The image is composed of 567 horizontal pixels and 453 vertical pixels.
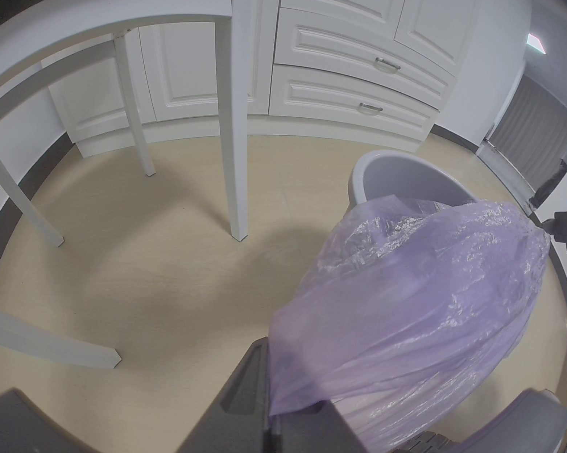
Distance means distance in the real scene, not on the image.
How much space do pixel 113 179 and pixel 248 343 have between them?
62.5 centimetres

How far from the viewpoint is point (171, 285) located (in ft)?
0.96

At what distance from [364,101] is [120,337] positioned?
39.01 inches

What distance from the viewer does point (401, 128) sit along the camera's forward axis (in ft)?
2.43

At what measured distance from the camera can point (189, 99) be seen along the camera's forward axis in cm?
52.1

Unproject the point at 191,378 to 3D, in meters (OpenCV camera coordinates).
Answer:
(-0.135, 0.226, 0.205)

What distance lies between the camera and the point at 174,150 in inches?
22.86

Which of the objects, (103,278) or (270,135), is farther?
(270,135)

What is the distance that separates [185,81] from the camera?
0.47 m

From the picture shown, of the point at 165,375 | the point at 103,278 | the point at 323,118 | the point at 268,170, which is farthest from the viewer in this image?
the point at 323,118

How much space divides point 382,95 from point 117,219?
97.3 cm

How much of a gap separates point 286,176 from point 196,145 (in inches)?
14.02

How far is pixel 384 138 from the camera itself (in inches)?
31.09

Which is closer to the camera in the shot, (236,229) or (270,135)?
(236,229)

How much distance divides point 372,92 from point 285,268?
73.1 cm

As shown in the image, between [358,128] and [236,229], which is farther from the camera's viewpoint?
[358,128]

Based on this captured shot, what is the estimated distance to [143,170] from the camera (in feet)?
1.63

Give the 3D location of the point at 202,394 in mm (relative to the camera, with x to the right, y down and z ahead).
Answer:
(-116, 244, 193)

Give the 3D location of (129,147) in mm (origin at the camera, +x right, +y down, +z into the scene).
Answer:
(-601, -333, 579)

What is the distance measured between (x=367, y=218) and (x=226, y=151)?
0.20 metres

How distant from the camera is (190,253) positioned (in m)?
0.34

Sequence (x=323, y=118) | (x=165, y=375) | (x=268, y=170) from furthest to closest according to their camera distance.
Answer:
(x=323, y=118)
(x=268, y=170)
(x=165, y=375)

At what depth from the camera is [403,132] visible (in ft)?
2.49
